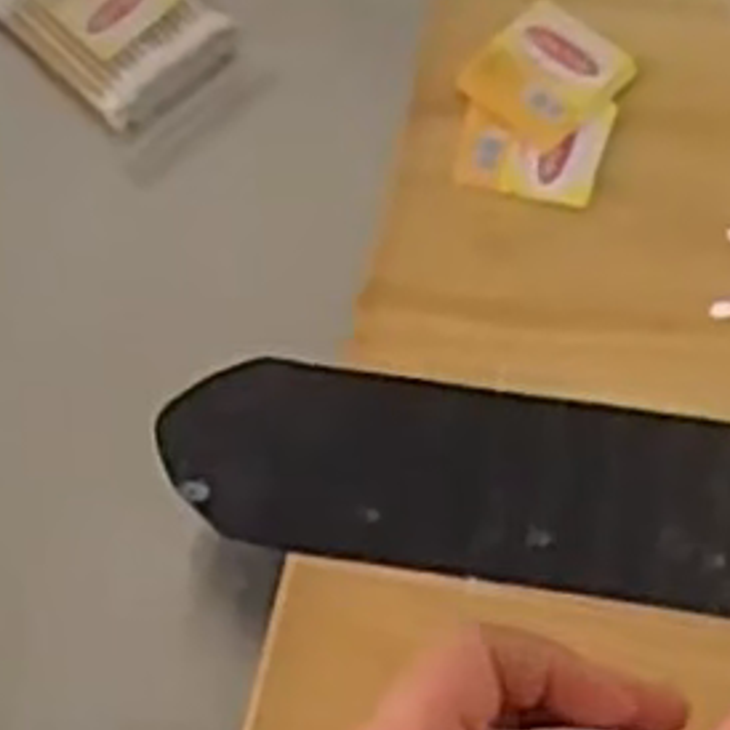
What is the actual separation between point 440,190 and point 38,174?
16.5 centimetres

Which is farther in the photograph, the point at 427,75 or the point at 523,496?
the point at 427,75

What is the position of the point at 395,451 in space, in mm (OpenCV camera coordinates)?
(9, 26, 502)

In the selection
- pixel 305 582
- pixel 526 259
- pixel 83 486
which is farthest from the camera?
pixel 83 486

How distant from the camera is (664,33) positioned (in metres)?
0.560

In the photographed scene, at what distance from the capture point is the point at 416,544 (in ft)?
1.603

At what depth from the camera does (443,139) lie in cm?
54.3

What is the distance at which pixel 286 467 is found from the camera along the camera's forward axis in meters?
0.500

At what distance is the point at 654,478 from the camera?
1.629ft

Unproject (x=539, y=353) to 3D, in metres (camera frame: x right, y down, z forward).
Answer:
(0.053, -0.003, 0.514)

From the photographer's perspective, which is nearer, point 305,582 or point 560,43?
point 305,582

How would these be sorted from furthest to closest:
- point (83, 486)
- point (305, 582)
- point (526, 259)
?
1. point (83, 486)
2. point (526, 259)
3. point (305, 582)

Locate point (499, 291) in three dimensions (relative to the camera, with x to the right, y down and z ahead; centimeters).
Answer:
(4.1, -2.2, 52.4)

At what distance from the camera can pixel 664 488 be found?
0.494 meters

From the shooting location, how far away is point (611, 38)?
0.561 meters

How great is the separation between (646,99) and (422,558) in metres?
0.170

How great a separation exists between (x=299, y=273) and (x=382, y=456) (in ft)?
0.451

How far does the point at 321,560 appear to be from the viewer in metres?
0.484

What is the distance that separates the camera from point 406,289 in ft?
1.712

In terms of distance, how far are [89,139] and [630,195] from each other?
0.206 m

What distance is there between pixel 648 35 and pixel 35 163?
222 mm

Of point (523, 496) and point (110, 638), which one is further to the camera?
point (110, 638)

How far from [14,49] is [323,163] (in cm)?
12.0
